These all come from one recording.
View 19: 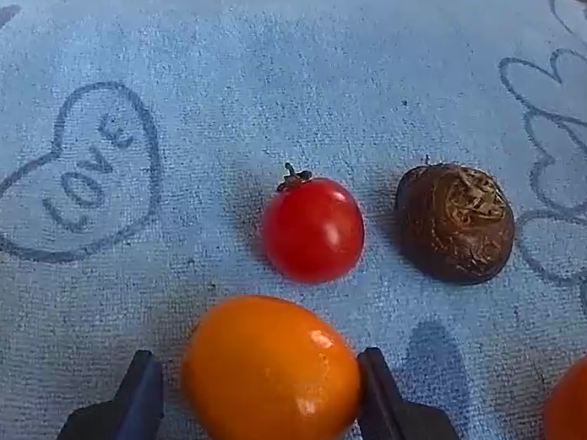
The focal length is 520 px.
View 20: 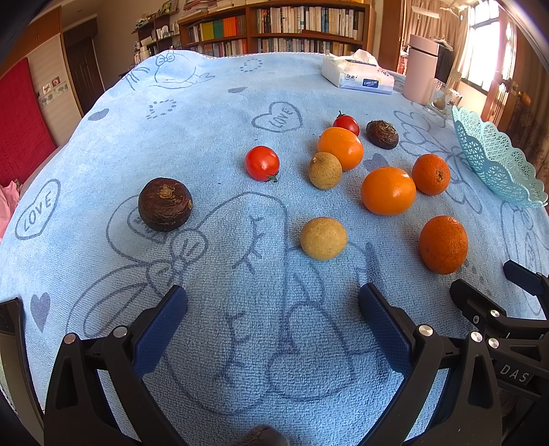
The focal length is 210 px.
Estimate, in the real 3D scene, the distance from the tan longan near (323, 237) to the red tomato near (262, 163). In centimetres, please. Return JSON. {"answer_cm": 7.4}
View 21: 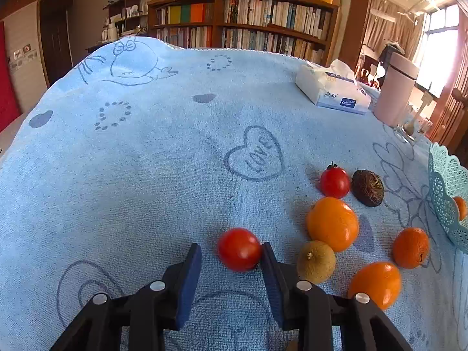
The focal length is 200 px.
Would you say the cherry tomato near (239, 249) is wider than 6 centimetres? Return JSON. {"answer": false}
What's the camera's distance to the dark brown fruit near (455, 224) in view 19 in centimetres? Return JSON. {"answer_cm": 14.0}
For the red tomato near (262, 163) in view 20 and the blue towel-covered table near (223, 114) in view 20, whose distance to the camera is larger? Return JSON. {"answer": "blue towel-covered table"}
